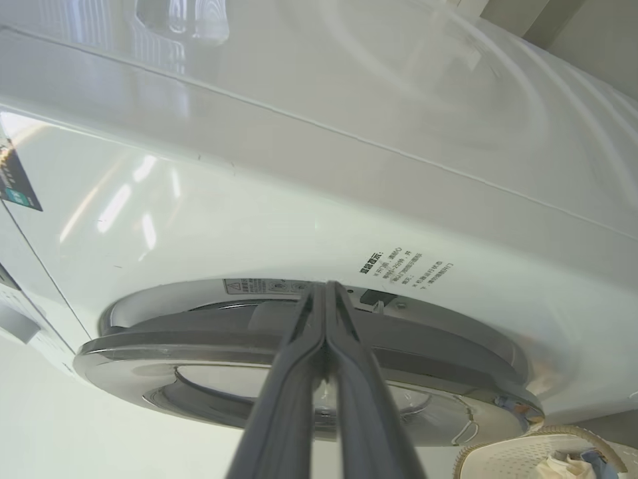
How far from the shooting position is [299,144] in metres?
0.166

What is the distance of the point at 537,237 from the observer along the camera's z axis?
18.6 cm

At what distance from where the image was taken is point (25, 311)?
0.299 metres

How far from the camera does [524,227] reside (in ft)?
0.617

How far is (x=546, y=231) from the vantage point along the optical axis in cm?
19.3

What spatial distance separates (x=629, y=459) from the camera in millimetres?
340

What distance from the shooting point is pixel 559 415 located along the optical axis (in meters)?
0.393
